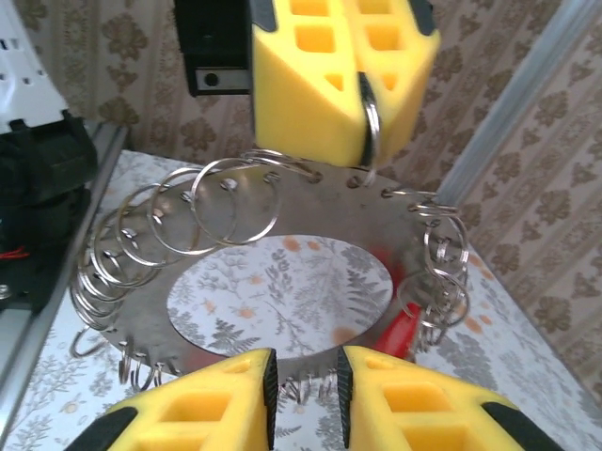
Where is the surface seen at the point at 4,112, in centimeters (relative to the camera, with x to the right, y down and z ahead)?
(-24.9, -9.4, 30.1)

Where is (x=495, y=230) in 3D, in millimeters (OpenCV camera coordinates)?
(415, 12, 792)

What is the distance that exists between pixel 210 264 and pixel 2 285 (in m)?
0.214

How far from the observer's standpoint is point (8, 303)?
13.50 inches

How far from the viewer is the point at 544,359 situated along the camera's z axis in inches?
22.48

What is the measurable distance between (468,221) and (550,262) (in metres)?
0.221

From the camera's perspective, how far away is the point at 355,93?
8.7 centimetres

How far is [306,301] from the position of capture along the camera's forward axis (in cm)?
49.1

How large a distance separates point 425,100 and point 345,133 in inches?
29.52

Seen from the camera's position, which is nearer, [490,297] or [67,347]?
[67,347]

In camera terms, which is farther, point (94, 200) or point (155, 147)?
point (155, 147)

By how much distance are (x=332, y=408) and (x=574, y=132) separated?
2.146 feet

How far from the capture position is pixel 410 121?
0.333 feet

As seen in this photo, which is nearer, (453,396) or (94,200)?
(453,396)

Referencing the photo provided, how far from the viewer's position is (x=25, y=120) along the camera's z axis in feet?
1.038

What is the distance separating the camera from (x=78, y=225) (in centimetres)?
45.1

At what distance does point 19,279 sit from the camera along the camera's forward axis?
362 mm
